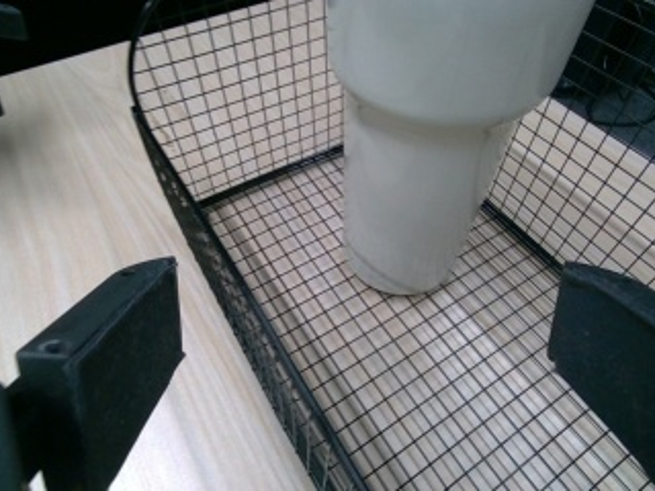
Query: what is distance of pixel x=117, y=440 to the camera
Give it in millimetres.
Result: roughly 69 mm
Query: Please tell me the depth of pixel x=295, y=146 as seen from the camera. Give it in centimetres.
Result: roughly 38.6 cm
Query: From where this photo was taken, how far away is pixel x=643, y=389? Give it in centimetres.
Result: roughly 7.0 cm
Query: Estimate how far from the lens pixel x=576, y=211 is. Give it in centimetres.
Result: roughly 33.9 cm
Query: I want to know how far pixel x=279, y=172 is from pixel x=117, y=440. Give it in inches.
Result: roughly 12.0 in
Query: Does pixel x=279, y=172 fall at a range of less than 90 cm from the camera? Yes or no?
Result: yes
